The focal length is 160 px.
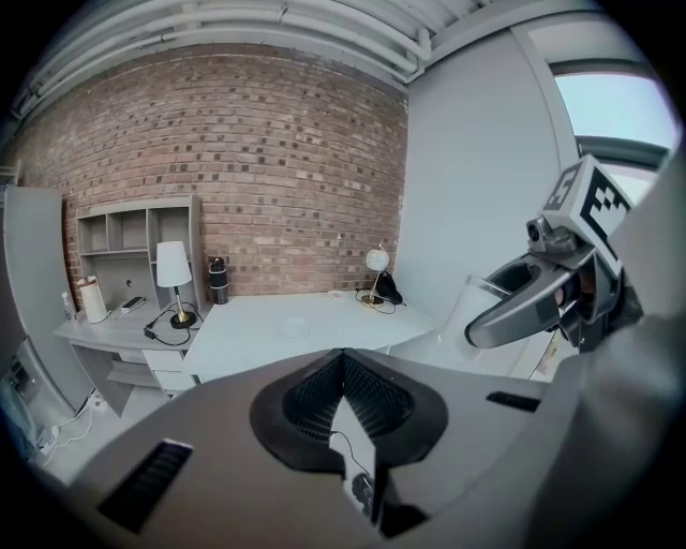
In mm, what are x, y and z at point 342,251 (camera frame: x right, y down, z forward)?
(-2, -148, 1102)

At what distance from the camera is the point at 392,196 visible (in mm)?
1160

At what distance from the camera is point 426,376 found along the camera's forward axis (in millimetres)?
59

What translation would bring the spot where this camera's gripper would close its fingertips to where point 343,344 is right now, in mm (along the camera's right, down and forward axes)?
(-5, 230, 495)

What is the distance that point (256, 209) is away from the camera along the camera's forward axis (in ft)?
2.66

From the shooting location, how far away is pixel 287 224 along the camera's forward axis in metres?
0.91

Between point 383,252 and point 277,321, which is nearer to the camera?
point 277,321

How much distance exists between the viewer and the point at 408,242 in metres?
1.18

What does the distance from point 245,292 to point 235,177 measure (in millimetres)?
666

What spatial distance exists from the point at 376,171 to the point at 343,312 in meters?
1.00

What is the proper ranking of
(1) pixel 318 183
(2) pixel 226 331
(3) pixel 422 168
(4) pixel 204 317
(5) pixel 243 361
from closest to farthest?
1. (5) pixel 243 361
2. (2) pixel 226 331
3. (4) pixel 204 317
4. (1) pixel 318 183
5. (3) pixel 422 168

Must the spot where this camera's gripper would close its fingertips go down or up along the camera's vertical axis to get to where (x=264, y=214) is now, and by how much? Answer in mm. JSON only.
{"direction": "up", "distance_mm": 382}

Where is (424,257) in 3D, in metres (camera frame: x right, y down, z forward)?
(0.573, -0.105, 1.052)

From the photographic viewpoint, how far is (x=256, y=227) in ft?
2.75

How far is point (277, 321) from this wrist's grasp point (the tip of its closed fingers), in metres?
0.69

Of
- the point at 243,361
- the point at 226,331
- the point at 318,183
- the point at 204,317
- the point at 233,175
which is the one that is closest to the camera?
the point at 243,361

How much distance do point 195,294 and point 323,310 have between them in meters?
0.69

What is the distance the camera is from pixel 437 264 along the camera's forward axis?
961mm

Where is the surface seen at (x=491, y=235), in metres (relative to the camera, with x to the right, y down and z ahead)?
(0.772, -0.195, 0.653)

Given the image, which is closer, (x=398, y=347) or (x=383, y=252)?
(x=398, y=347)

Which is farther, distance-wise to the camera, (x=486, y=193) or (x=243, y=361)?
(x=486, y=193)

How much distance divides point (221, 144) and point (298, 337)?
3.547 feet

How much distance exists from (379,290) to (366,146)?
1.03m

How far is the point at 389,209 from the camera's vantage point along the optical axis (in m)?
1.18

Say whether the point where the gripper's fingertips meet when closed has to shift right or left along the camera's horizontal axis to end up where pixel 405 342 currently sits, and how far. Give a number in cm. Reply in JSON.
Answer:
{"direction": "right", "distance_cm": 30.5}

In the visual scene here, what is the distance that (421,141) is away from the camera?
96.1 cm

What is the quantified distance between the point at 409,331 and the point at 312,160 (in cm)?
111.0
